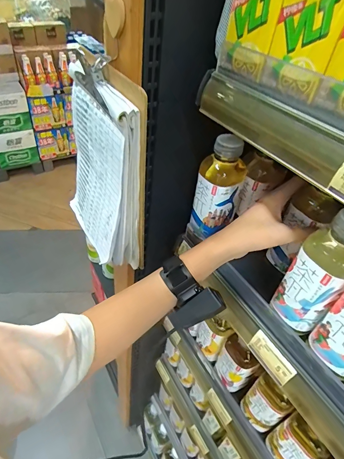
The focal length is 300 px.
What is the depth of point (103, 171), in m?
0.436
